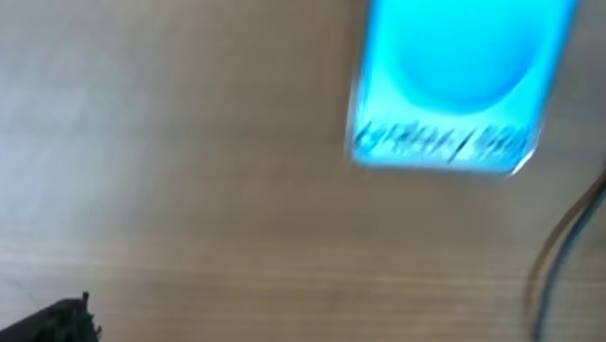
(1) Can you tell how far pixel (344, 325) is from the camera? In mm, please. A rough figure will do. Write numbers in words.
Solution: two hundred eighty-nine millimetres
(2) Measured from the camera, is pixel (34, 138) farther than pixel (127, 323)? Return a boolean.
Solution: false
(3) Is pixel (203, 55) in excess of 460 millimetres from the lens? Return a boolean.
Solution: false
